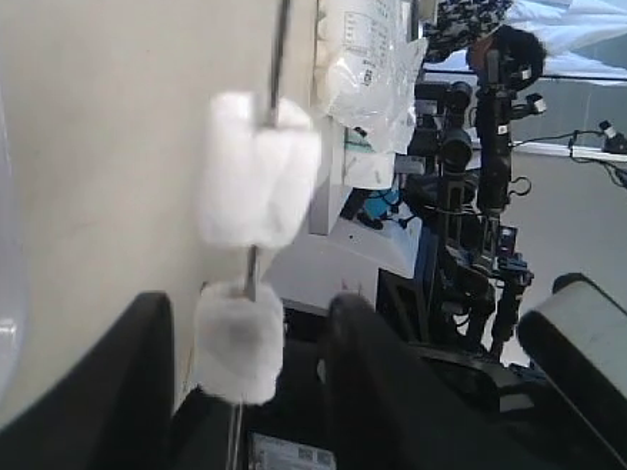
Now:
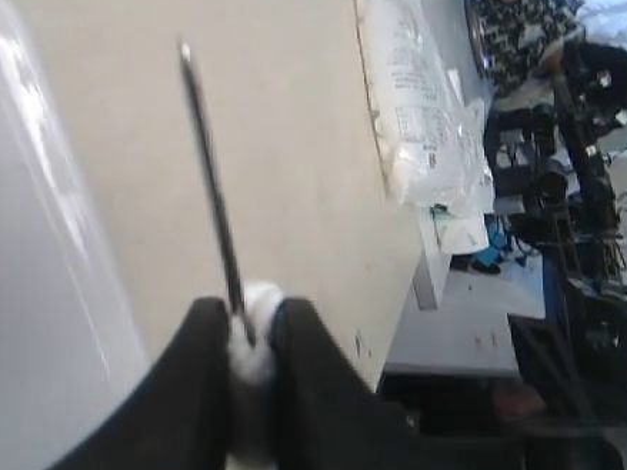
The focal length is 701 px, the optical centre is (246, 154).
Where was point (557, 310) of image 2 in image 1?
[425, 275]
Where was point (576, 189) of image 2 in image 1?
[476, 165]
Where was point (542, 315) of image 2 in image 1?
[410, 276]
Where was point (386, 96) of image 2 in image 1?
out of view
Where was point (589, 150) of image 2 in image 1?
[500, 129]
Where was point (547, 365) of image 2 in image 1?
[403, 324]
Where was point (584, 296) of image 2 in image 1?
[457, 265]
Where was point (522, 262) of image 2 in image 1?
[403, 224]
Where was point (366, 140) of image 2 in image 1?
[305, 40]
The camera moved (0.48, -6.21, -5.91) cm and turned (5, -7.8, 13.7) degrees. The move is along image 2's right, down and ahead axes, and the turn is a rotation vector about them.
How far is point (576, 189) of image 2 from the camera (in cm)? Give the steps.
Same point in image 1: (476, 165)
Lens distortion: small
Without the rotation = (476, 165) rotated by (-5, 7.8, -13.7) degrees = (590, 158)
Disparity in y = 158 - 189 = -31 px
Pixels from centre = 158 - 154 = 4 px
Depth = (focal length * move down - pixels from centre * move ahead) / disparity = (701 * (-6.21) - 4 * (-5.91)) / (-31) = (-4353.21 - (-23.64)) / (-31) = -4329.57 / (-31) = 139.7 cm
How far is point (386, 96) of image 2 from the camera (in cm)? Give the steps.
Same point in image 1: out of view, so can't triangulate
Estimated depth: about 76.1 cm
